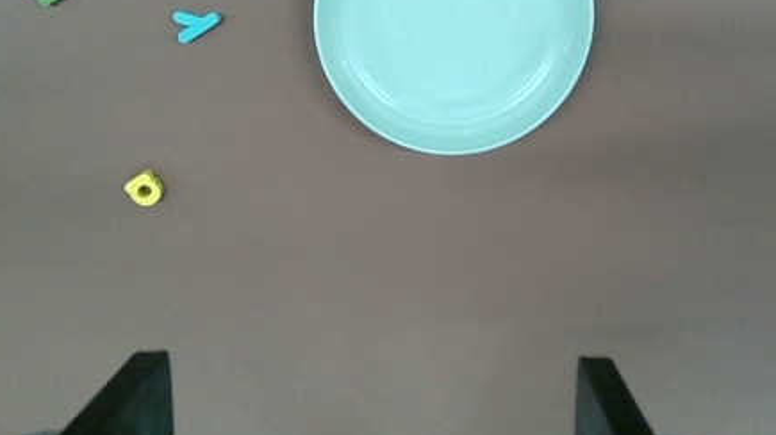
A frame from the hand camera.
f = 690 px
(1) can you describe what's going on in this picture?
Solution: a plain brownish-grey surface is seen from above, with a pale turquoise plate partly cut off at the top. over on the left are a few small colourful pieces: a blue one, a yellow one and a bit of green at the very edge. two dark gripper fingers poke in from the bottom.
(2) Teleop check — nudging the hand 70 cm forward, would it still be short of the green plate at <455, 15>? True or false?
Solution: False
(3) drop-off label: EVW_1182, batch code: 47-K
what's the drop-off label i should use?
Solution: EVW_1182
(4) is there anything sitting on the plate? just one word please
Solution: no
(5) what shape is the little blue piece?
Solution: it's shaped like the letter y.
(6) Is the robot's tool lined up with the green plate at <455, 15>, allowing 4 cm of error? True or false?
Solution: False
